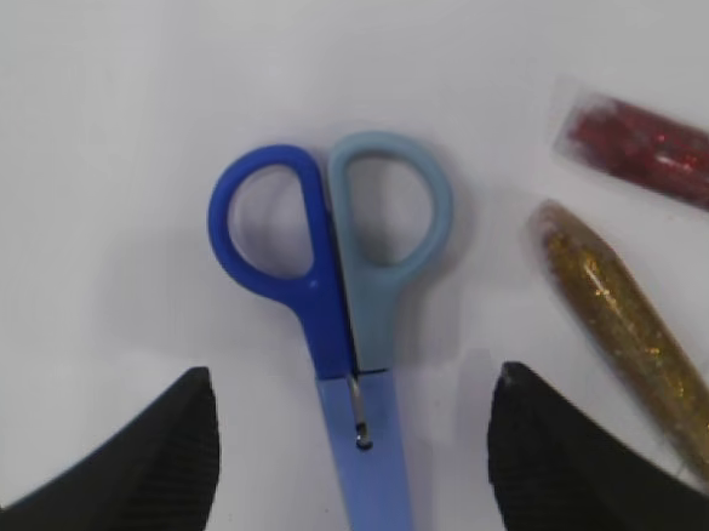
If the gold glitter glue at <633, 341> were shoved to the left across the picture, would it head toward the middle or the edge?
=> the middle
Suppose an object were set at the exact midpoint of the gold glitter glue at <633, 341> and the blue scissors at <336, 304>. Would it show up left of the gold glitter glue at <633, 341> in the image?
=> yes
